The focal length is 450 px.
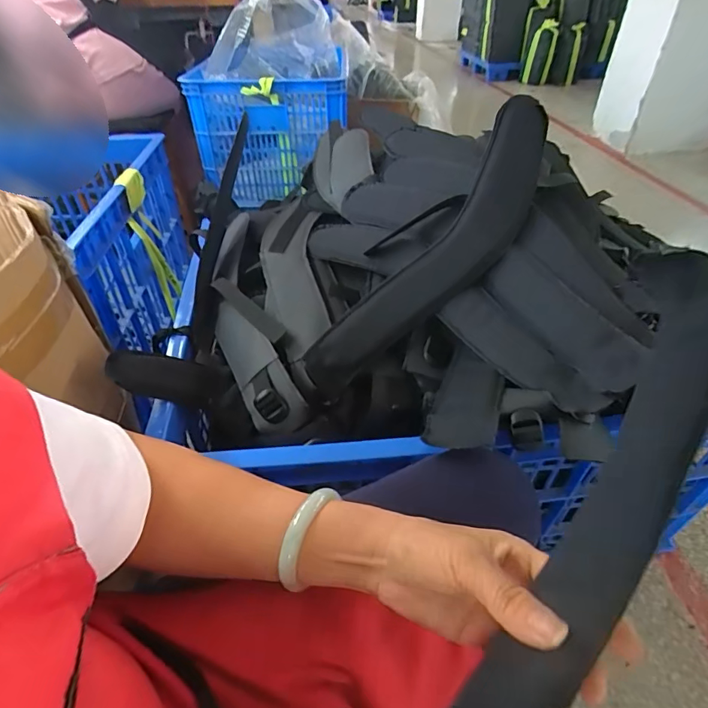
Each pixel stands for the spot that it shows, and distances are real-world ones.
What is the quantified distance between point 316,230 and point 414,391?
30.8 cm

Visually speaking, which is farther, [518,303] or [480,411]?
[518,303]

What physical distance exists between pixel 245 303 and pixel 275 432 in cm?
20.0

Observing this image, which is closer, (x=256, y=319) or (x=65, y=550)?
(x=65, y=550)

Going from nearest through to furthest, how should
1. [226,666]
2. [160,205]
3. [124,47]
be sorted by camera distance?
[226,666]
[160,205]
[124,47]

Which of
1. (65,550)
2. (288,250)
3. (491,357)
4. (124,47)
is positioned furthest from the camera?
(124,47)

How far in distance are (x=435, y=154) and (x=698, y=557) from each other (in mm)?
845

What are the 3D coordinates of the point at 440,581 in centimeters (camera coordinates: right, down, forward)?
(4.9, 12.8, 25.2)

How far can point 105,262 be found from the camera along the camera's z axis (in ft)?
2.66

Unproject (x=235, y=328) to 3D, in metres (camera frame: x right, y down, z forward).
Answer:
(-0.164, -0.035, 0.621)

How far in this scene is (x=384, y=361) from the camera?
0.58 m

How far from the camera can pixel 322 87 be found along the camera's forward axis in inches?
42.14

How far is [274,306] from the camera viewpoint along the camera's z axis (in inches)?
24.78

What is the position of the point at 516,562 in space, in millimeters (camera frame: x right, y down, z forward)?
(99, 126, 272)

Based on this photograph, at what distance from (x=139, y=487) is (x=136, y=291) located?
0.75m

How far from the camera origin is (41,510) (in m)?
0.18

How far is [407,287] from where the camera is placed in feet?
1.87

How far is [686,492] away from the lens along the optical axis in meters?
0.70

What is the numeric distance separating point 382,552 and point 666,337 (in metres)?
0.21

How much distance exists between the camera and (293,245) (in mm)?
682

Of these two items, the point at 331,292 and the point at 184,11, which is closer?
the point at 331,292

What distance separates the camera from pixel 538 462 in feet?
1.91

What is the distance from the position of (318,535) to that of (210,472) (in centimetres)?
9.4
